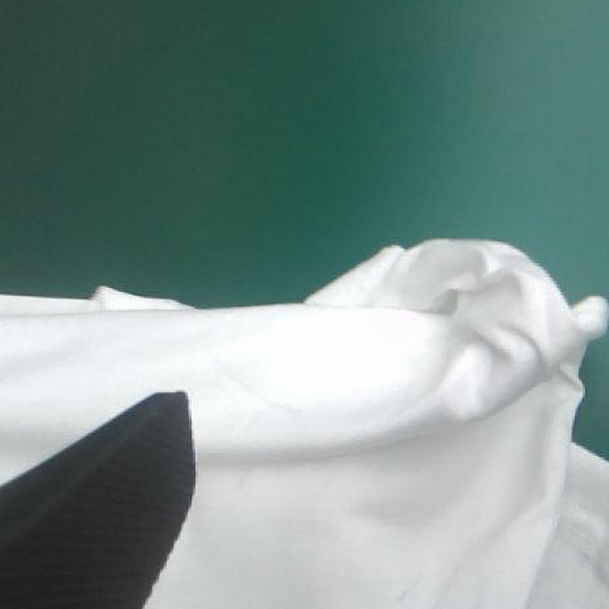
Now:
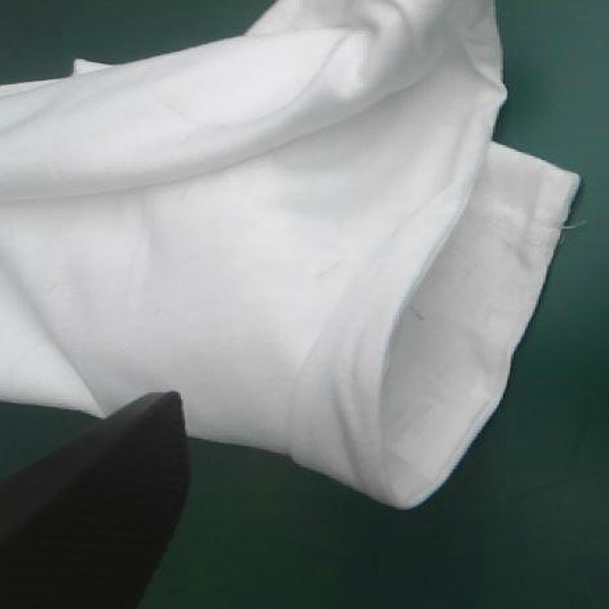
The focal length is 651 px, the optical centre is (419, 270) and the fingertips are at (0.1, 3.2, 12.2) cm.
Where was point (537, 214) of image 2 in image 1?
out of view
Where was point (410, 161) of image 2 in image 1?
[495, 464]
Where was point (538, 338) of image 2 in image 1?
out of view
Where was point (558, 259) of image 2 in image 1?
out of view
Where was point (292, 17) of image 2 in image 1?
[370, 292]
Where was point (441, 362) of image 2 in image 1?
out of view
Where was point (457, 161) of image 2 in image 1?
[545, 469]
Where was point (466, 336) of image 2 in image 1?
out of view
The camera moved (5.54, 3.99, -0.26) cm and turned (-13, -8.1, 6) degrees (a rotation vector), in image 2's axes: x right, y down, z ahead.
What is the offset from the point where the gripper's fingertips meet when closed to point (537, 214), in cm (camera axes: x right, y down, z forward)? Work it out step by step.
In image 1: out of view, so can't triangulate
Depth: about 19.3 cm
Right of the camera = (x - centre x) * depth / focal length = (537 - 419) * 19.3 / 651 = 3.5 cm
Down from the camera = (y - centre y) * depth / focal length = (214 - 270) * 19.3 / 651 = -1.7 cm
Offset = (right, down, depth) - fingertips = (3.5, -1.7, 19.3) - (0.1, 3.2, 12.2) = (3.4, -4.9, 7.1) cm
Between the fingers? no
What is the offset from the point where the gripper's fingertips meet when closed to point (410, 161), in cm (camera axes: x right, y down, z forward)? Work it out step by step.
In image 1: (495, 464)
Lens distortion: small
With the camera's turn undone = (495, 464) rotated by (13, 8.1, -6) degrees = (598, 301)
Disparity in x = 598 - 410 = 188 px
Pixels from centre = 598 - 419 = 179 px
Depth = (focal length * move right - pixels from centre * move ahead) / disparity = (651 * 5.54 - 179 * (-0.26)) / 188 = (3606.54 - (-46.54)) / 188 = 3653.08 / 188 = 19.4 cm
Right of the camera = (x - centre x) * depth / focal length = (410 - 419) * 19.4 / 651 = -0.3 cm
Down from the camera = (y - centre y) * depth / focal length = (161 - 270) * 19.4 / 651 = -3.2 cm
Offset = (right, down, depth) - fingertips = (-0.3, -3.2, 19.4) - (0.1, 3.2, 12.2) = (-0.4, -6.4, 7.2) cm
Between the fingers? no
